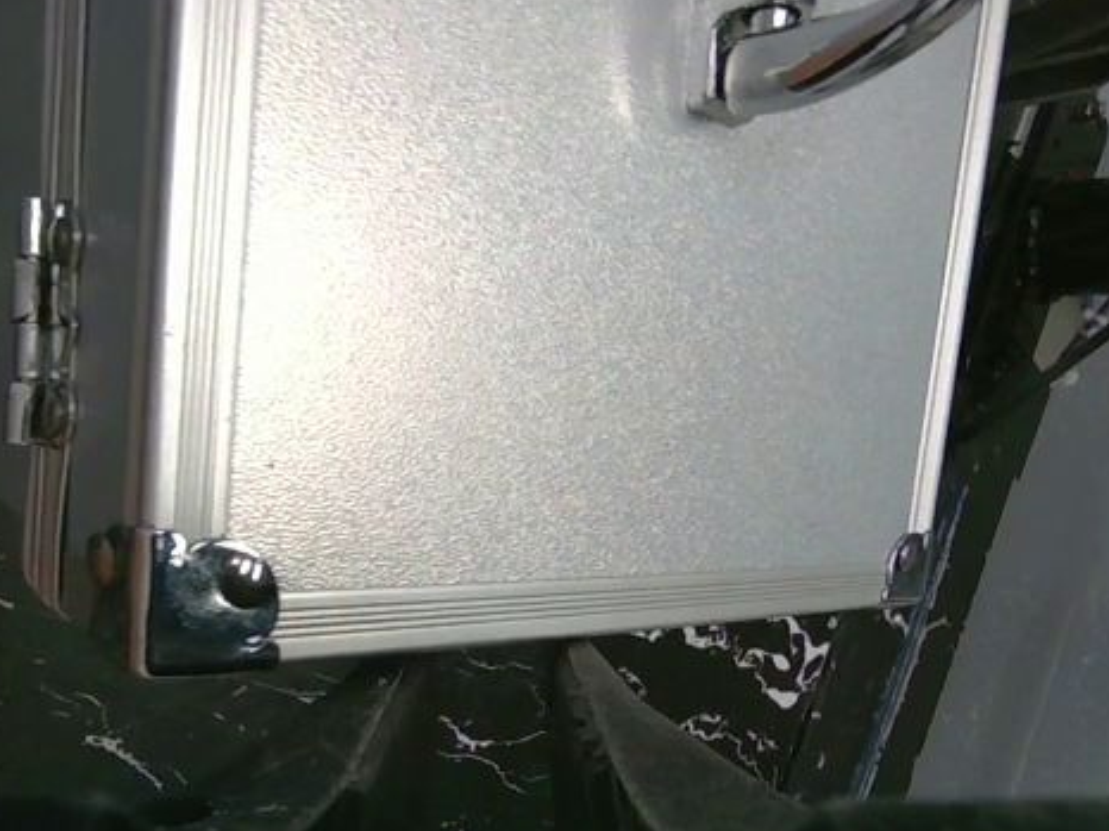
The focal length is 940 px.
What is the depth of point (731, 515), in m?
0.149
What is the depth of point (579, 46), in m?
0.123
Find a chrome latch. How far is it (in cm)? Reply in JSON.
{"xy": [44, 401], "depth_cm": 12.4}
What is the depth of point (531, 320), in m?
0.125
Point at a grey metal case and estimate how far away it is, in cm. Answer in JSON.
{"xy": [398, 305], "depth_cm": 11.4}
